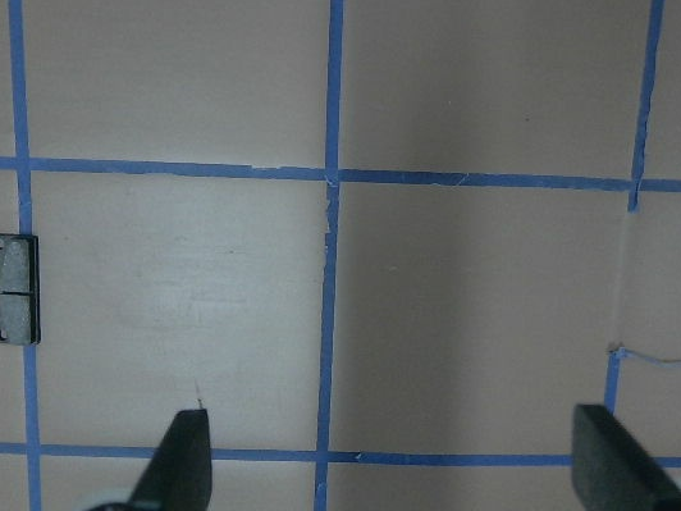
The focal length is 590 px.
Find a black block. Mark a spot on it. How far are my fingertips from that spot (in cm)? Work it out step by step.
Where the fingertips would meet: pixel (387, 418), depth: about 16.0 cm
Black block: pixel (13, 290), depth: about 47.0 cm
Ahead = object depth - fingertip depth = 47.0 - 16.0 = 31.0 cm
Right of the fingertips: about -27.4 cm
Down from the fingertips: about 1.1 cm
Straight-line distance = sqrt(ahead^2 + right^2 + down^2) = sqrt(31.0^2 + (-27.4)^2 + 1.1^2) = 41.4 cm
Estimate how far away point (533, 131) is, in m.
0.467
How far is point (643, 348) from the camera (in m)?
0.496
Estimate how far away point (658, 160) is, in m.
0.473
